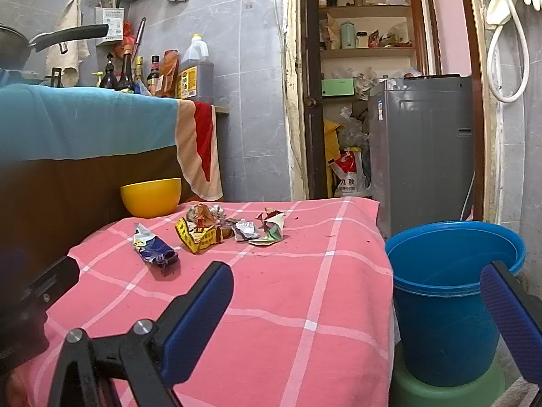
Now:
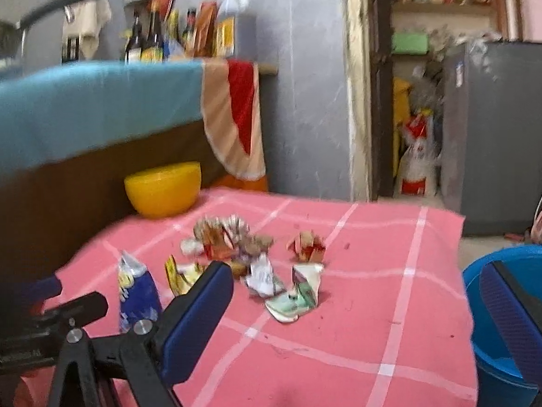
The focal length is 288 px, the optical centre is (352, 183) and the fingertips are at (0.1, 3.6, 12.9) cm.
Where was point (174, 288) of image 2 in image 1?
[184, 237]
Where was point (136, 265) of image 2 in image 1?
[148, 234]
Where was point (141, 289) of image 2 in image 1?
[155, 246]
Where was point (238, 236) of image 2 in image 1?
[218, 219]
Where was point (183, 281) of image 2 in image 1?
[191, 238]
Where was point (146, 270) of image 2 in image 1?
[155, 236]
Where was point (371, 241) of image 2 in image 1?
[311, 214]
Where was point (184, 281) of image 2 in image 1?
[189, 235]
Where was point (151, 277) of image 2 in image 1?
[161, 240]
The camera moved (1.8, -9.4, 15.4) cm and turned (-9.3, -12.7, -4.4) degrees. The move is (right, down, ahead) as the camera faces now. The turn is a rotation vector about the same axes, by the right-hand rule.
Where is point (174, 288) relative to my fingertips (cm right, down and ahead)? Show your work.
Same point in image 1: (184, 237)
Lens distortion: too large to triangulate
Estimated depth: about 20.8 cm
Right of the camera: about -15.9 cm
Down from the camera: about 9.4 cm
Offset = (right, down, depth) - fingertips = (-15.9, 9.4, 20.8) - (0.1, 3.6, 12.9) = (-16.0, 5.8, 7.9) cm
Would the fingertips close on that exact spot? no
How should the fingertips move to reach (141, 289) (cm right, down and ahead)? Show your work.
Same point in image 1: (155, 246)
Lens distortion: too large to triangulate
Estimated depth: about 20.9 cm
Right of the camera: about -20.6 cm
Down from the camera: about 10.4 cm
Offset = (right, down, depth) - fingertips = (-20.6, 10.4, 20.9) - (0.1, 3.6, 12.9) = (-20.7, 6.8, 8.0) cm
Would the fingertips close on that exact spot? no
